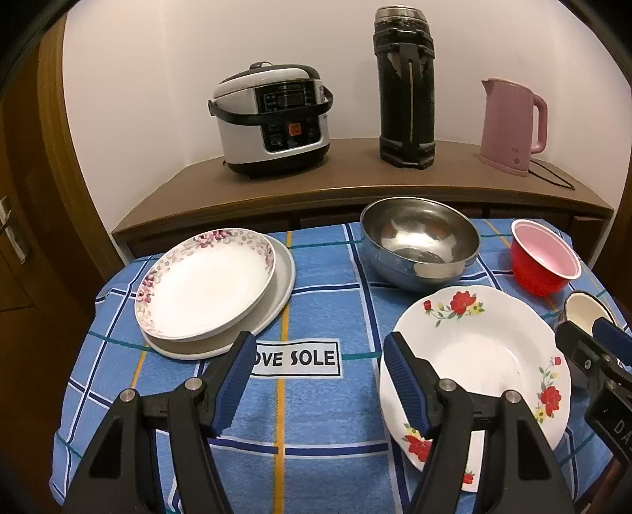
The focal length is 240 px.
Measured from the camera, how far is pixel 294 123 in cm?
33.4

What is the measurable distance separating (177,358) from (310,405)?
128mm

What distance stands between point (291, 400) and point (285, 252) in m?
0.172

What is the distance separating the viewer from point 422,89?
0.956 ft

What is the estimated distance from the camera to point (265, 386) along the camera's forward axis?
0.174 m

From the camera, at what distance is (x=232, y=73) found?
47.4 centimetres

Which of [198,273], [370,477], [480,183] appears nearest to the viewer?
[370,477]

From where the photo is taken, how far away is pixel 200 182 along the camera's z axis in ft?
1.485

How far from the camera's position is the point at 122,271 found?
0.314 metres

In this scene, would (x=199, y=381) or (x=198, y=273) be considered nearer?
(x=199, y=381)

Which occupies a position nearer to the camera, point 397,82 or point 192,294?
point 192,294

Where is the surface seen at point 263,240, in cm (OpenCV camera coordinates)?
(-6.2, -3.5, 26.8)

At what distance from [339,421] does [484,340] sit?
0.141 m

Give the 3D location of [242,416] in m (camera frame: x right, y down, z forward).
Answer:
(-0.058, 0.109, 0.154)

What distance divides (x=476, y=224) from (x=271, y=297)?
31.9cm

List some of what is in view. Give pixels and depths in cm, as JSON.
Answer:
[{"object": "checked tablecloth", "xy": [316, 300], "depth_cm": 23.6}]

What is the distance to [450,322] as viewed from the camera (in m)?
0.184

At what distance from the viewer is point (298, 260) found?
0.286m
